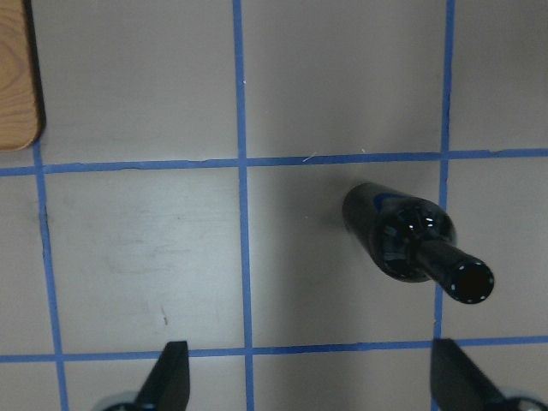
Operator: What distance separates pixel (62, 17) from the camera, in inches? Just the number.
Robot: 17
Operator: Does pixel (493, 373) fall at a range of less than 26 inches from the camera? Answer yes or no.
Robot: yes
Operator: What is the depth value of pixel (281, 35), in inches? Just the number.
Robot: 18
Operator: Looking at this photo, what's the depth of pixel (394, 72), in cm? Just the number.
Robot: 46
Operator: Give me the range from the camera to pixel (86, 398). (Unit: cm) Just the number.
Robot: 51
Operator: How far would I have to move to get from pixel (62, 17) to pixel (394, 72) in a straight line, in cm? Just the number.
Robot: 38
